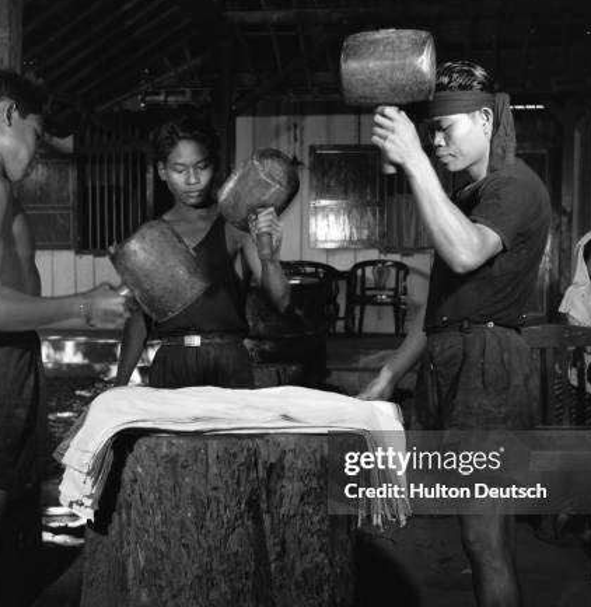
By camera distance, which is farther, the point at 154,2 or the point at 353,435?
the point at 154,2

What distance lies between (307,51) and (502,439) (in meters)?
6.64

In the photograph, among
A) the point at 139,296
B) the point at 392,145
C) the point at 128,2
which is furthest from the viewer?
the point at 128,2

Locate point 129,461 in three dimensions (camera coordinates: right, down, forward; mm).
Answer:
(-530, 505, 2816)

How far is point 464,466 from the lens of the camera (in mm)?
2981

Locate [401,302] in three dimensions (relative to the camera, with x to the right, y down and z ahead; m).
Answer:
(1.24, -0.01, 10.53)

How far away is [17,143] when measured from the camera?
3.02 meters

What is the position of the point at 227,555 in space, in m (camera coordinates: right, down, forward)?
(-0.22, 0.81, 2.84)

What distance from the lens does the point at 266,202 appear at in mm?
3451

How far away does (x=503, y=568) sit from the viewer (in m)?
2.92

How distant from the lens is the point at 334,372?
8.50 m

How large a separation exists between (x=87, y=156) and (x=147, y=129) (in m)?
0.83

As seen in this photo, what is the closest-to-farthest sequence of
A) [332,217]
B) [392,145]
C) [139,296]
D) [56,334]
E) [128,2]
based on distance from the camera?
[392,145] → [139,296] → [128,2] → [56,334] → [332,217]

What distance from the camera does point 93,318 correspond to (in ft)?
9.80

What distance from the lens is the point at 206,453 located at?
281 centimetres

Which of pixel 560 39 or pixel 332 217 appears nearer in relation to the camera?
pixel 560 39

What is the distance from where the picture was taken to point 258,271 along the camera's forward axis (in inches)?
148

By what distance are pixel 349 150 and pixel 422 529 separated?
6405mm

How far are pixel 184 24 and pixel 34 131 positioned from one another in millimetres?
5776

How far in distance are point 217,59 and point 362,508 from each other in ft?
22.7

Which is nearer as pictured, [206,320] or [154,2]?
[206,320]

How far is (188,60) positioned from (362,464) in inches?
294

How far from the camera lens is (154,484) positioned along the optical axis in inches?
111
